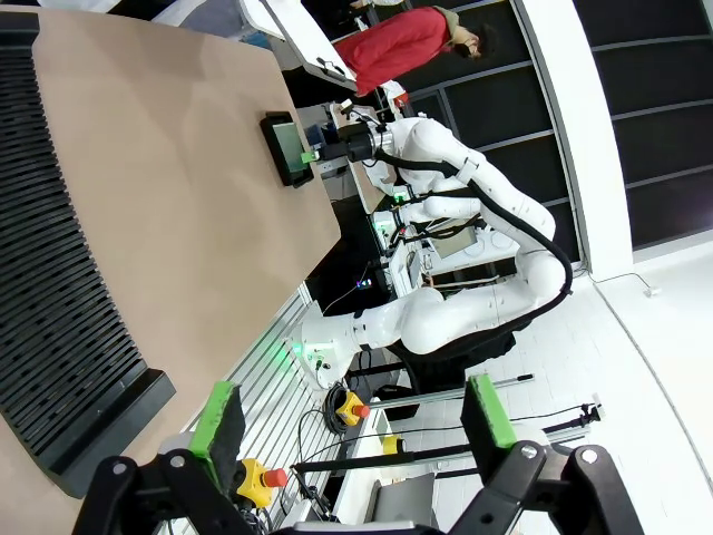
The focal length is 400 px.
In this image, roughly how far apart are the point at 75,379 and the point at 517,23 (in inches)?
200.31

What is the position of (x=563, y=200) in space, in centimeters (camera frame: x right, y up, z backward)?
(264.0, 93.6, -461.5)

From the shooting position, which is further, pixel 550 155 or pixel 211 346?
pixel 550 155

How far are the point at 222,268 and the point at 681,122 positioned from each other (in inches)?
219.45

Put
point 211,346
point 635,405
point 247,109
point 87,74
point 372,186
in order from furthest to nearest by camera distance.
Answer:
point 635,405 → point 372,186 → point 247,109 → point 211,346 → point 87,74

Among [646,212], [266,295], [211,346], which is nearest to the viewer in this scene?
[211,346]

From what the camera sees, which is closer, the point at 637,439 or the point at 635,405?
the point at 637,439

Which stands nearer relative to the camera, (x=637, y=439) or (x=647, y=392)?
(x=637, y=439)

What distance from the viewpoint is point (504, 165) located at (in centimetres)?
461.8

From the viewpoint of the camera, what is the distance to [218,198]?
664 mm

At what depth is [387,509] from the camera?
1.070m

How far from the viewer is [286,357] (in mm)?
1015

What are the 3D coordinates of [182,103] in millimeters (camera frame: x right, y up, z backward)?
(-296, 292, -605)

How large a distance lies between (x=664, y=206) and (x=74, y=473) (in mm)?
5862

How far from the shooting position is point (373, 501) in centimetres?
112.6

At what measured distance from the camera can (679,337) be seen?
2.910 metres

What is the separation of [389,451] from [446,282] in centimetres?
409.4

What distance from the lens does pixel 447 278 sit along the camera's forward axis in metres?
5.215

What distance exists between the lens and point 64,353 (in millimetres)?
312

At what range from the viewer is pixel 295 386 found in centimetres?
101.8

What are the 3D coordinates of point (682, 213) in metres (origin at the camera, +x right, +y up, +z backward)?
(4.356, 0.804, -4.076)

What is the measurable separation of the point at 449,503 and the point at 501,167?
3.785 m

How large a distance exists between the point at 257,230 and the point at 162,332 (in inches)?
13.09
